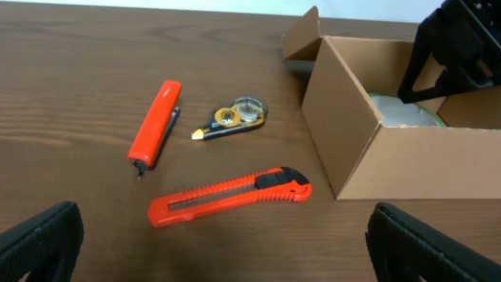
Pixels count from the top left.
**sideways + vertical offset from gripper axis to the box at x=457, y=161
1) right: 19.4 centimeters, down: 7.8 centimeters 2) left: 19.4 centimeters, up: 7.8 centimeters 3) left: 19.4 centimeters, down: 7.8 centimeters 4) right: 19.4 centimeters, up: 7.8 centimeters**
1)

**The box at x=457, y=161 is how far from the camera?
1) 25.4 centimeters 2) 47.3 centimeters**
1)

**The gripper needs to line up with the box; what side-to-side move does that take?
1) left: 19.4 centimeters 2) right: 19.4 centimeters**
2)

